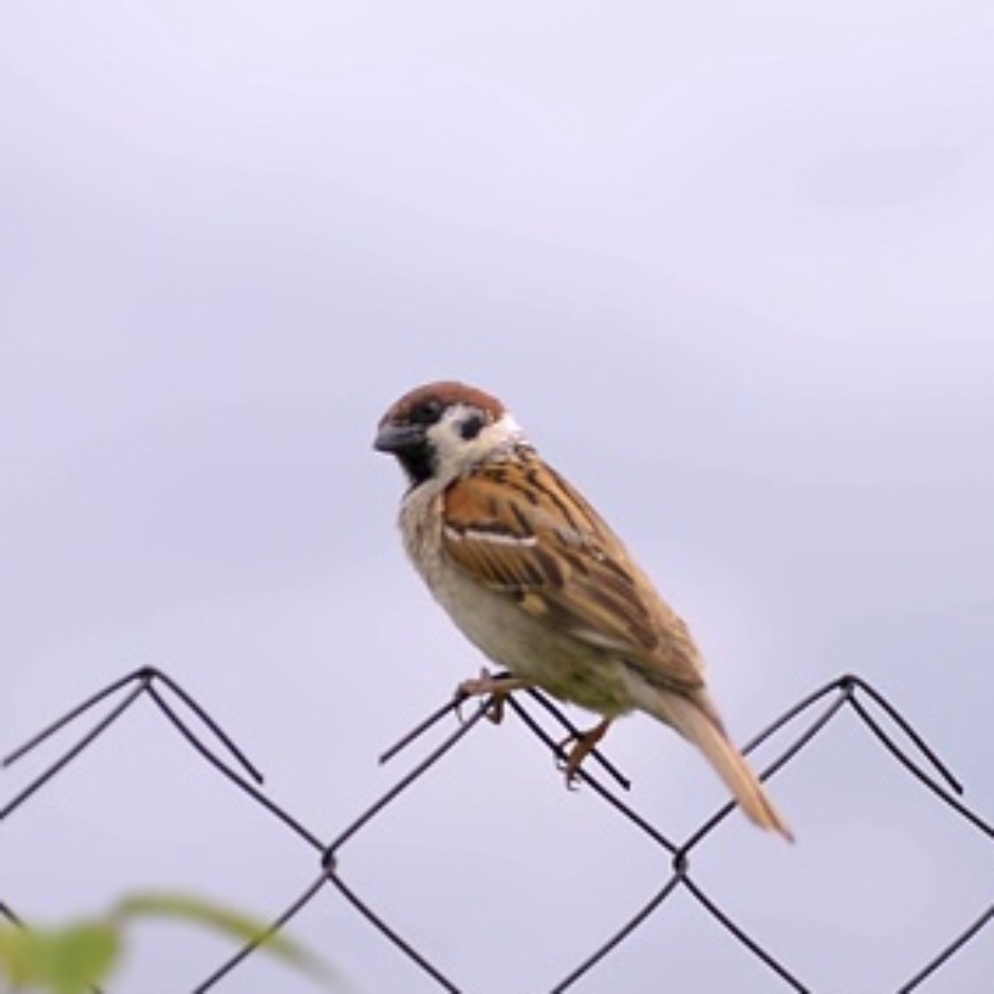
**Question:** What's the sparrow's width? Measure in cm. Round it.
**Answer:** 5 cm

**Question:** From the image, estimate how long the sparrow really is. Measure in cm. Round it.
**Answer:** 13 cm

